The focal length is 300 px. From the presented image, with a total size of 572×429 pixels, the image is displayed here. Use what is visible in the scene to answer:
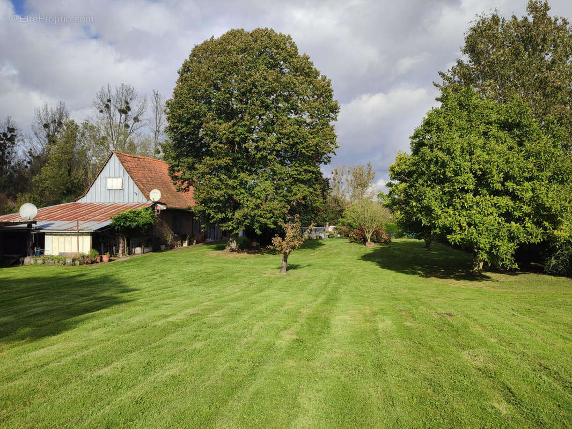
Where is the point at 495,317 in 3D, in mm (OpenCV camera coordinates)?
(5788, 2853, 8391)

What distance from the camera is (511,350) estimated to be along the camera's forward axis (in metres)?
6.16

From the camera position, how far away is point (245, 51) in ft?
77.0

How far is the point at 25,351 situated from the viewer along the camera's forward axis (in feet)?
19.4

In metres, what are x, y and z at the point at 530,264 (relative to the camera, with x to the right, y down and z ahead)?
(14.43, 2.93, 17.94)

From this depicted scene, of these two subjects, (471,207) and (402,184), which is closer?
(471,207)

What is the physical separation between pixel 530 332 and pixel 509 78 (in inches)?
872

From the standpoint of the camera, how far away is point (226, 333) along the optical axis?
7.01m

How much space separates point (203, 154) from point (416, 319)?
20.9 m

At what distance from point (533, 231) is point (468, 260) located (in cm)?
965

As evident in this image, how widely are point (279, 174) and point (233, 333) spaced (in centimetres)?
1639

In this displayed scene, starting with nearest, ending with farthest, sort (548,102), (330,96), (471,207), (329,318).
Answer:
(329,318)
(471,207)
(548,102)
(330,96)

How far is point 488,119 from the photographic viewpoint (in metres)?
14.9

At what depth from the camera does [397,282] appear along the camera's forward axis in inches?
569

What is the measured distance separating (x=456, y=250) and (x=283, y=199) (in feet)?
65.9

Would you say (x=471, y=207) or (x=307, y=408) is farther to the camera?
(x=471, y=207)

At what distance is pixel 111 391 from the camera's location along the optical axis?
4.55m

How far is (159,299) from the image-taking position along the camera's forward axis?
33.7ft

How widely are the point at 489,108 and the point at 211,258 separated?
18.8 meters

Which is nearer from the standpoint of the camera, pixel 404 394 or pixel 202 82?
pixel 404 394

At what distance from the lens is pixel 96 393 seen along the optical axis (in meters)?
4.50

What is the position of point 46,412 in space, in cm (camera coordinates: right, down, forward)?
(-319, 264, 405)

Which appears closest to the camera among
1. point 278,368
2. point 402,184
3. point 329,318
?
point 278,368
